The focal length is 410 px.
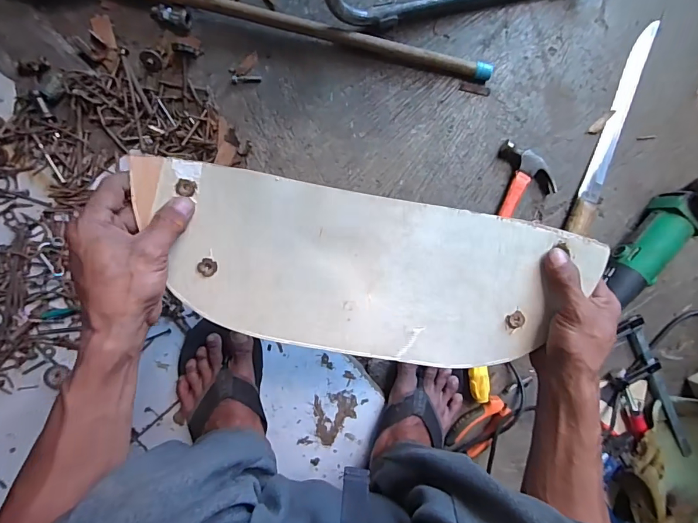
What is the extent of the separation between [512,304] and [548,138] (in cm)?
32.6

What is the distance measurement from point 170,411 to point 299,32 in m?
0.552

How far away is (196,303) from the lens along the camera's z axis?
1.262 feet

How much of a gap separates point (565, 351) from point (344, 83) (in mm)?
446

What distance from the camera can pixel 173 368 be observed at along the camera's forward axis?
57.8 centimetres

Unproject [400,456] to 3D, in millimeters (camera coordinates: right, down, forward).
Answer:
(58, 217, 452)

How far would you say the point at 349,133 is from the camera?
0.583 m

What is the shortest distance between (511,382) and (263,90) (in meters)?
0.567

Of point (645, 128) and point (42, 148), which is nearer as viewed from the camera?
point (42, 148)

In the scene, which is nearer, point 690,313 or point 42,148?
point 42,148

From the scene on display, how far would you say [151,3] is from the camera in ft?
1.772

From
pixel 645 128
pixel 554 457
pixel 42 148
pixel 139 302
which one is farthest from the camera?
pixel 645 128

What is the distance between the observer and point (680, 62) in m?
0.590

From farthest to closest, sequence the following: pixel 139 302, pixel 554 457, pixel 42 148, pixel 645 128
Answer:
pixel 645 128
pixel 42 148
pixel 554 457
pixel 139 302

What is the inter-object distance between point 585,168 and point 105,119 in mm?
673

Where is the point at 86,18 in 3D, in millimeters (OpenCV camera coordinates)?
(-343, -319, 551)

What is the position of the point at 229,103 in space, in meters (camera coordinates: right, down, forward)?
(-0.164, -0.220, 0.573)

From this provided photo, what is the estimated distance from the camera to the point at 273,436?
0.594 metres

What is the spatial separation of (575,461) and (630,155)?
472 millimetres

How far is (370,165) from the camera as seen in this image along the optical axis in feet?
1.925

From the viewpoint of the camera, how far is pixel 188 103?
1.856 ft

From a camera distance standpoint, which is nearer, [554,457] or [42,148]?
[554,457]

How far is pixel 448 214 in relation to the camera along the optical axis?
396 mm
